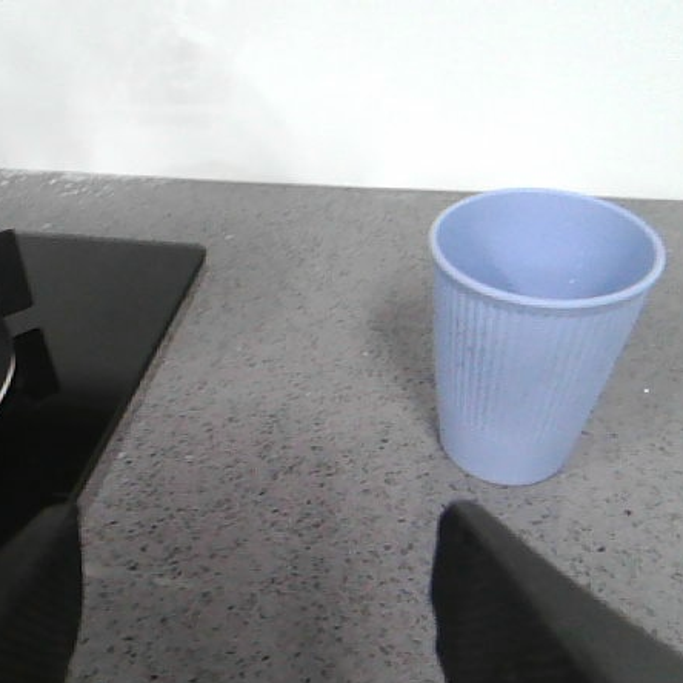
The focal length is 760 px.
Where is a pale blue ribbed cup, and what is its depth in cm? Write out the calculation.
Pixel: (546, 273)
Edges: (446, 449), (574, 194)
Apparent span = √((574 - 446)² + (449 - 194)²) = 285 px
Real span ≈ 11.7 cm
Distance = focal length · real span / apparent span = 760 · 11.7 / 285 = 31.2 cm
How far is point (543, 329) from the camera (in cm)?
25.8
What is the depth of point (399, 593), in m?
0.292
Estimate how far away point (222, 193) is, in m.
0.553
